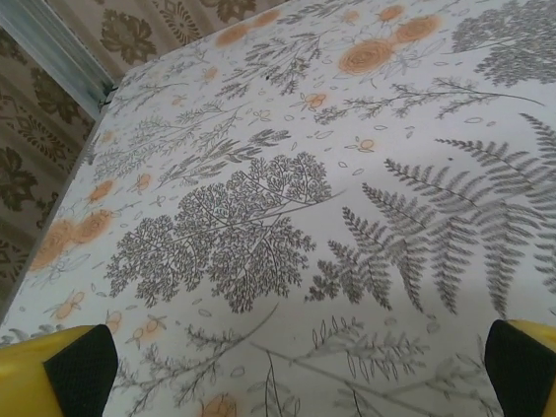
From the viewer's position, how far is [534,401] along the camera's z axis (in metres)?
0.074

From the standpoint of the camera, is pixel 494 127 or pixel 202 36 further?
pixel 202 36

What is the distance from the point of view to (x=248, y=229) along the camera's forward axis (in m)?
0.226

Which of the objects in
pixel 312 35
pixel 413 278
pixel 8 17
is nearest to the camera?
pixel 413 278

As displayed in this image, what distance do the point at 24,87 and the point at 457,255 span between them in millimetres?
483

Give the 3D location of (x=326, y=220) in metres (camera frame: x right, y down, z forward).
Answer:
(0.026, 0.006, 0.206)

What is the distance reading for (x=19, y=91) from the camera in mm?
430

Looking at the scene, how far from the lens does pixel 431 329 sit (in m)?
0.151

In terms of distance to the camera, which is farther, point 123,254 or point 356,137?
point 123,254

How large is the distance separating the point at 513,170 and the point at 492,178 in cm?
1.0

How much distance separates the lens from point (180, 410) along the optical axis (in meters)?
0.176

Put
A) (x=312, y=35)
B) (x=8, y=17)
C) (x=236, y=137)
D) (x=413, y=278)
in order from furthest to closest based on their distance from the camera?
(x=8, y=17)
(x=312, y=35)
(x=236, y=137)
(x=413, y=278)

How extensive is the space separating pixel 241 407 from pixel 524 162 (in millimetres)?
171

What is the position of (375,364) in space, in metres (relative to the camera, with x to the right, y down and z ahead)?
(0.039, 0.062, 0.152)

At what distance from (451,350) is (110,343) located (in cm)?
11.9

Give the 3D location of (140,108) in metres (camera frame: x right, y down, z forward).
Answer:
(-0.138, -0.100, 0.389)

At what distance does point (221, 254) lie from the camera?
22.3cm

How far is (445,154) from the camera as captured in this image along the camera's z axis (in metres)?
0.198

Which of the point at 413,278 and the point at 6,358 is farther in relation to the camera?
the point at 413,278

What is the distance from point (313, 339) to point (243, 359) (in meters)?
0.035

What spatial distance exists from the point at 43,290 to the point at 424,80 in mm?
294

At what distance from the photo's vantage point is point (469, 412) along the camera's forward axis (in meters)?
0.130

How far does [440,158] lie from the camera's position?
198mm
